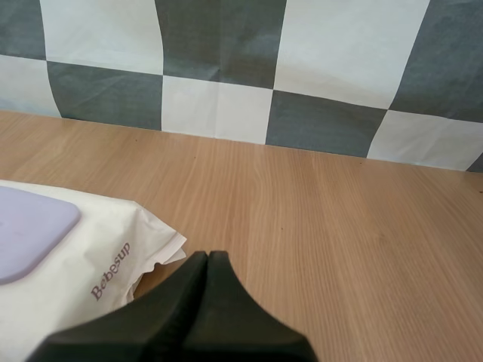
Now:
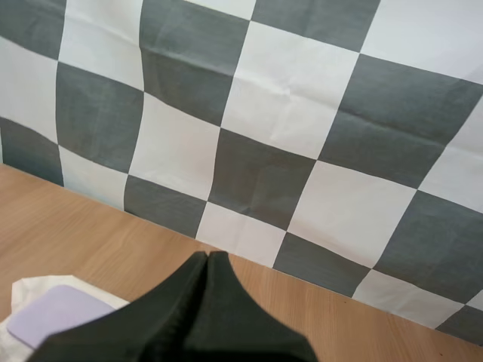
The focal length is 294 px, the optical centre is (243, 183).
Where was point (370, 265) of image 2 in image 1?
[386, 104]
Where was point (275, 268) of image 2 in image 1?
[268, 143]
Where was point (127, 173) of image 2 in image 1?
[45, 58]
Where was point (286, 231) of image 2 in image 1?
[273, 90]
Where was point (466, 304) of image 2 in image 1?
out of view
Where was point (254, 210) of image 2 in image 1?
[226, 69]
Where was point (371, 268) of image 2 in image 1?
[387, 109]
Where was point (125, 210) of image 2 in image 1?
[62, 115]
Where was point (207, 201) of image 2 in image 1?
[163, 75]
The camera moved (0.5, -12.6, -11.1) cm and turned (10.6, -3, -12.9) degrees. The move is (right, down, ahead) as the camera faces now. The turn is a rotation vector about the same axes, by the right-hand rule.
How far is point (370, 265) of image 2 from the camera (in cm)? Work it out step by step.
Match in image 1: (386, 104)
Lens distortion: small
Without the rotation = (386, 104) rotated by (-10.6, 3, 12.9) degrees = (410, 194)
Disparity in y = 194 - 265 = -71 px
Pixels from centre = 194 - 183 = 11 px
Depth = (focal length * move down - pixels from centre * move ahead) / disparity = (294 * (-12.6) - 11 * (-11.1)) / (-71) = (-3704.4 - (-122.1)) / (-71) = -3582.3 / (-71) = 50.5 cm
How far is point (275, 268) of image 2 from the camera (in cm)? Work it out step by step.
Match in image 1: (268, 143)
Lens distortion: small
Without the rotation = (268, 143) rotated by (-10.6, 3, 12.9) degrees = (286, 205)
Disparity in y = 205 - 268 = -63 px
Pixels from centre = 205 - 183 = 22 px
Depth = (focal length * move down - pixels from centre * move ahead) / disparity = (294 * (-12.6) - 22 * (-11.1)) / (-63) = (-3704.4 - (-244.2)) / (-63) = -3460.2 / (-63) = 54.9 cm
